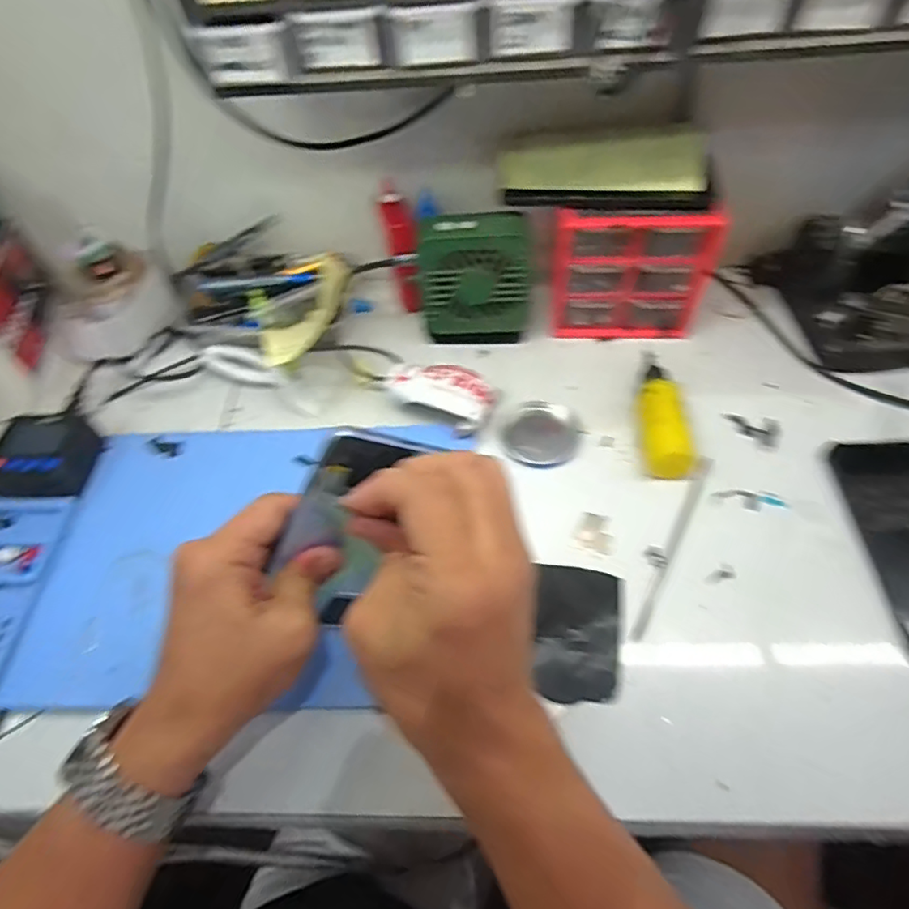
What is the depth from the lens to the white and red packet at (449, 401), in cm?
48.7
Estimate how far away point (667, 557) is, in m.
0.414
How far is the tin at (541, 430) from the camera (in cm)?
47.4
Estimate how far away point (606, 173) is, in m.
0.457
